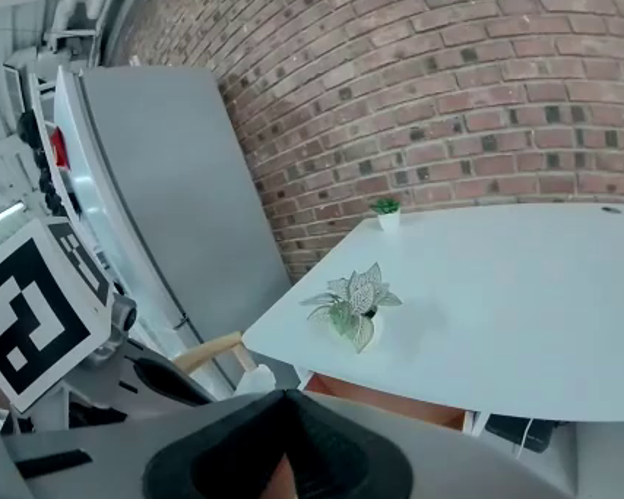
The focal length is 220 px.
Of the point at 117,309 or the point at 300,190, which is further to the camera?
the point at 300,190

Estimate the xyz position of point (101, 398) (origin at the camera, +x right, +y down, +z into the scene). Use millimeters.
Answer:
(-99, 68, 62)

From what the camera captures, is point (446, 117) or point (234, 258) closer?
point (446, 117)

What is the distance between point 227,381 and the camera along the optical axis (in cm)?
67.0

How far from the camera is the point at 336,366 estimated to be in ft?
0.73

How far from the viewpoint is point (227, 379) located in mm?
670

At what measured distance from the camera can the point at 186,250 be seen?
0.62 m

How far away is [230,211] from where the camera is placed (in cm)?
77.6

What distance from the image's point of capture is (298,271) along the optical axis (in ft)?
3.50

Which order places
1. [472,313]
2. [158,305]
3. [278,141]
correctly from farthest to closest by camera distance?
1. [278,141]
2. [158,305]
3. [472,313]

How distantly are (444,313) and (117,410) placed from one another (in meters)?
0.32

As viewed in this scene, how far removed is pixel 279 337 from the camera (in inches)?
11.76

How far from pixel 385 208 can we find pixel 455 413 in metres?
0.47

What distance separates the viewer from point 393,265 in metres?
0.41

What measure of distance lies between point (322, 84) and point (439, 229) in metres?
0.57

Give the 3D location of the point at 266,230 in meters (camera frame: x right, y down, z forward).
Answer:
(-0.191, -0.083, 0.927)

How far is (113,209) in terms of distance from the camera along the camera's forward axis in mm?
444

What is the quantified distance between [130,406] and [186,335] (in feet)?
1.98

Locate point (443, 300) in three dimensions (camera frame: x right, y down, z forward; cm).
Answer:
(17.8, 6.4, 27.3)

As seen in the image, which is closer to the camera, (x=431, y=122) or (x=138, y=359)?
(x=138, y=359)

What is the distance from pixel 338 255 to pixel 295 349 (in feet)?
1.00

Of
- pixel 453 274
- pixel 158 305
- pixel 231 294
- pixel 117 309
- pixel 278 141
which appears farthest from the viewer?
pixel 278 141

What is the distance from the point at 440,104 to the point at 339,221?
0.50 meters
